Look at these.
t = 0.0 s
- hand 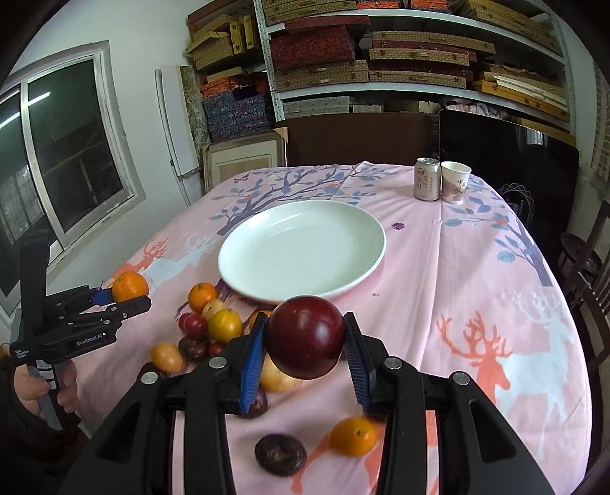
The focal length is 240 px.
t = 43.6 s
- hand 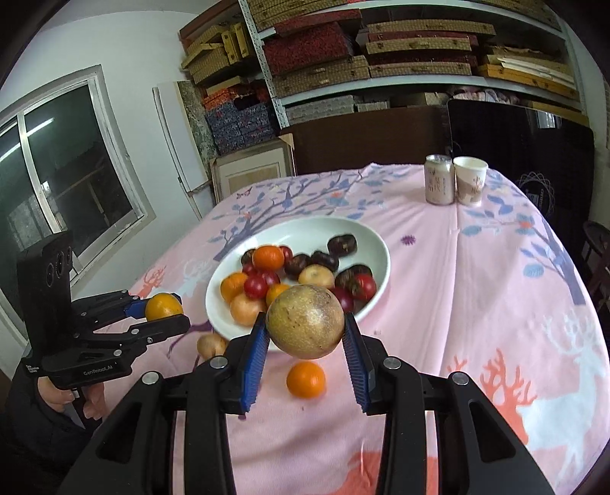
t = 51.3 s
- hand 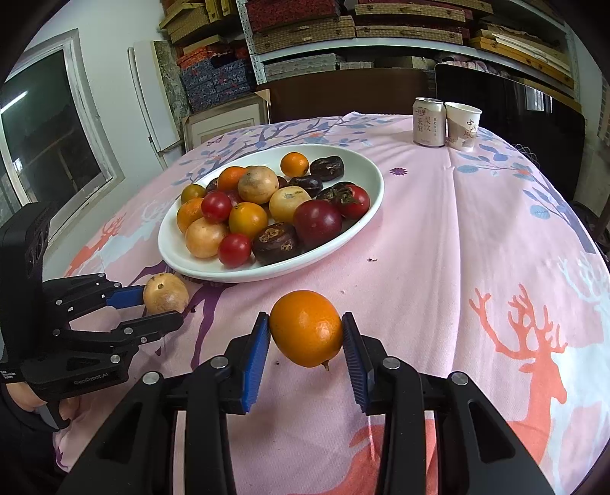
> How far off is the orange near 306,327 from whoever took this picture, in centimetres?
10.5 cm
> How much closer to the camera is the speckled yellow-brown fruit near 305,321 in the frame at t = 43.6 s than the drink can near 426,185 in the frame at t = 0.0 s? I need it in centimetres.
35.0 cm
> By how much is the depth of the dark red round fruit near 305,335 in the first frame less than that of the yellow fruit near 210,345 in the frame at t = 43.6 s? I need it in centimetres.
14.3 cm
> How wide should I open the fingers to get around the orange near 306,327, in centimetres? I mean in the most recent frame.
4.0 cm
